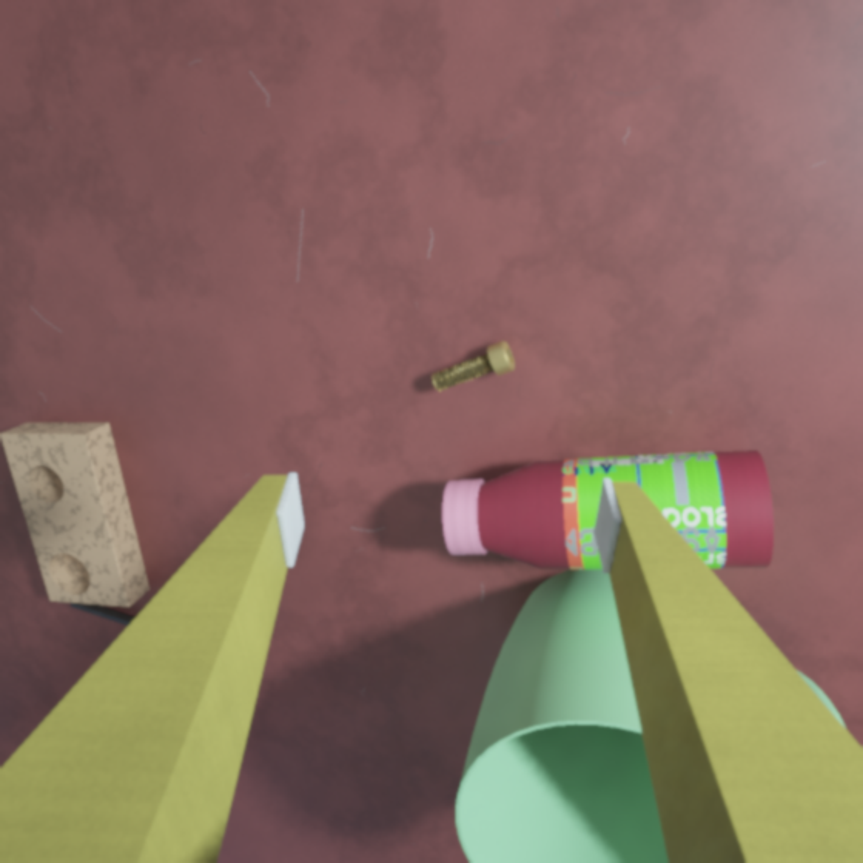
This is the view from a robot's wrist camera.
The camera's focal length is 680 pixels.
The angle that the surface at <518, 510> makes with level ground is 36 deg.
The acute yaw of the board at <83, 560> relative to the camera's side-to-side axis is 85 deg.
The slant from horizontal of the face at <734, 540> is 5 deg.
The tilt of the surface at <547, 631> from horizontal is 86 deg.
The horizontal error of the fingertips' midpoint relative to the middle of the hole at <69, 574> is 244mm.
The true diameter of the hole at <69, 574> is 24mm.
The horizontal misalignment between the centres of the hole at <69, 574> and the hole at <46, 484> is 50mm.
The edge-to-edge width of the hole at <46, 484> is 20mm.
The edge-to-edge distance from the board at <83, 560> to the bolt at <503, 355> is 166mm.
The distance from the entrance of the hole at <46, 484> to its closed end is 13mm.
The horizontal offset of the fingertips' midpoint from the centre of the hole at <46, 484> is 228mm.
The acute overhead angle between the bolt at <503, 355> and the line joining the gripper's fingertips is 24 deg.
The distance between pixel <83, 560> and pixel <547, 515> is 237mm.
